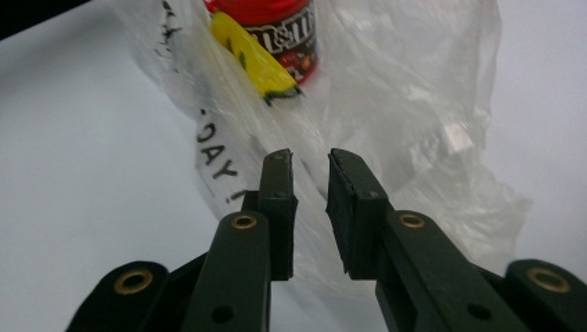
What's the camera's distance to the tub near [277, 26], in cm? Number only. 18.2
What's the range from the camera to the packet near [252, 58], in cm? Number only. 16.9
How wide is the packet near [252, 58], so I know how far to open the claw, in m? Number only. 0.016
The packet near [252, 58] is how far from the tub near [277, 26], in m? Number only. 0.031
